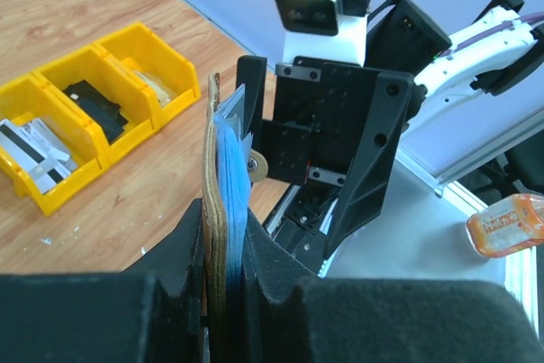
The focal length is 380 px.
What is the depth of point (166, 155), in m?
0.666
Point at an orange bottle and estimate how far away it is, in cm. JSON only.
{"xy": [516, 225], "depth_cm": 75.3}
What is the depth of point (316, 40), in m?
0.271
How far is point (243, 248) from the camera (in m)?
0.094
